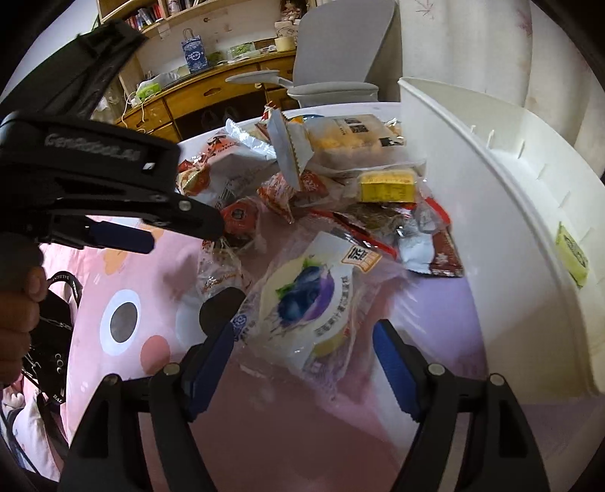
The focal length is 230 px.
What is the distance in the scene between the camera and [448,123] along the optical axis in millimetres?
118

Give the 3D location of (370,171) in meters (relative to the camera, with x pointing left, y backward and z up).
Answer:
(-0.057, -0.182, 0.076)

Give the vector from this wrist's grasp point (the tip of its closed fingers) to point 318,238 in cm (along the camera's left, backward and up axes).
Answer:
(-0.8, -1.1, 5.0)

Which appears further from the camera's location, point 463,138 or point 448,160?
point 448,160

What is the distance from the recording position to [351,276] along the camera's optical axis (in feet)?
0.38

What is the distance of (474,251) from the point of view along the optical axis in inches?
4.83

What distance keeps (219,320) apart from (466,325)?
0.17 meters

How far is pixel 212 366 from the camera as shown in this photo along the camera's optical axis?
8.0 cm

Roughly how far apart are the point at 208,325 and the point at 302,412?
0.290ft

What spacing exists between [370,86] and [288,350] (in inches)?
22.48

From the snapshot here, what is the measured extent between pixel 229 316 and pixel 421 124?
0.23 m

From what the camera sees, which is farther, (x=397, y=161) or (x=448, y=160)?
(x=397, y=161)

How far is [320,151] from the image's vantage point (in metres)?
0.19

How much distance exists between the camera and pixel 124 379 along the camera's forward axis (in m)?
0.13

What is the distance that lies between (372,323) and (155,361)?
162 mm

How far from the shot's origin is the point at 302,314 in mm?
110

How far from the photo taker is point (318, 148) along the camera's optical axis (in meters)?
0.19

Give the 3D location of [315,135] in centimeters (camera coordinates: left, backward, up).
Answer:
(-1.1, -20.3, 12.1)

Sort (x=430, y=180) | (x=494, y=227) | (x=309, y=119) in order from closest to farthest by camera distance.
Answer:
(x=494, y=227) → (x=430, y=180) → (x=309, y=119)

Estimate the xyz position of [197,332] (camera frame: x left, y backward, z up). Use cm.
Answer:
(7.7, -15.0, -5.2)

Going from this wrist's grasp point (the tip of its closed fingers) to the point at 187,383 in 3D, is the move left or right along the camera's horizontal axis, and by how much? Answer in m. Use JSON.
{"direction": "left", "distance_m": 0.041}

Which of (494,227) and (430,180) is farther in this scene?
(430,180)

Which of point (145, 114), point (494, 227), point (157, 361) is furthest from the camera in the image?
point (145, 114)

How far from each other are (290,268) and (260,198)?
0.310 ft

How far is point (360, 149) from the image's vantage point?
0.596 feet

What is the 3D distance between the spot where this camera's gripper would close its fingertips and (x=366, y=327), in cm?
3.9

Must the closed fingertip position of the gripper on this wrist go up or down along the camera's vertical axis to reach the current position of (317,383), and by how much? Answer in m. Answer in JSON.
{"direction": "down", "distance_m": 0.034}
